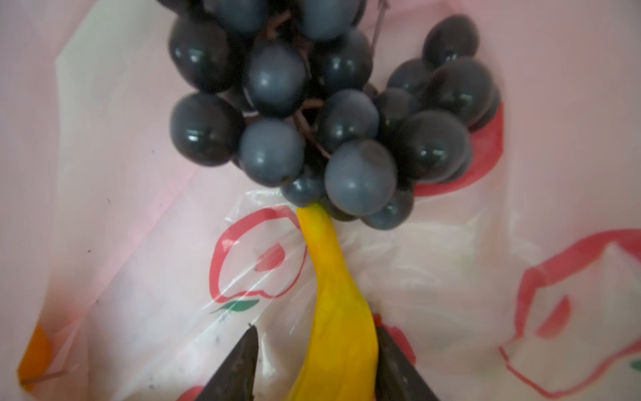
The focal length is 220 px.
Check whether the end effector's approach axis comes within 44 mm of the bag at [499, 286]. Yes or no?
No
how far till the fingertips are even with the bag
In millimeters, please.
6 mm
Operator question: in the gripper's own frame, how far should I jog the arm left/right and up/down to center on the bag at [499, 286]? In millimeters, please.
Right by 74 mm, up by 22 mm
